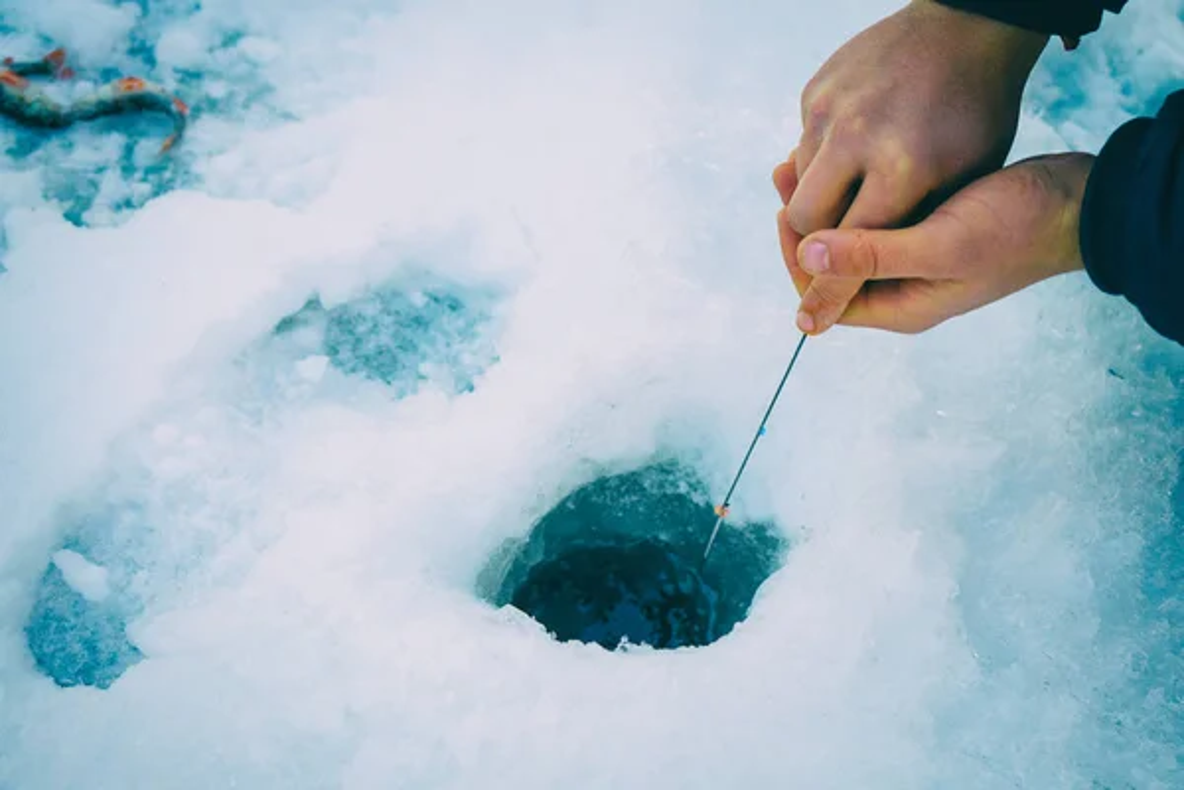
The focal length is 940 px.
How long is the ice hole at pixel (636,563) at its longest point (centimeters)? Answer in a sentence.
Judging from the image, the ice hole at pixel (636,563) is about 18.1 centimeters long.

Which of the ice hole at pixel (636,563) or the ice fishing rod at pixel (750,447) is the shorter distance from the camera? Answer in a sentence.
For the ice hole at pixel (636,563) versus the ice fishing rod at pixel (750,447), closer to the camera is the ice fishing rod.

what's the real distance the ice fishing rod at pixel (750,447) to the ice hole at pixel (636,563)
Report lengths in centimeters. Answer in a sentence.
Between the ice fishing rod at pixel (750,447) and the ice hole at pixel (636,563), the distance is 13.8 centimeters.

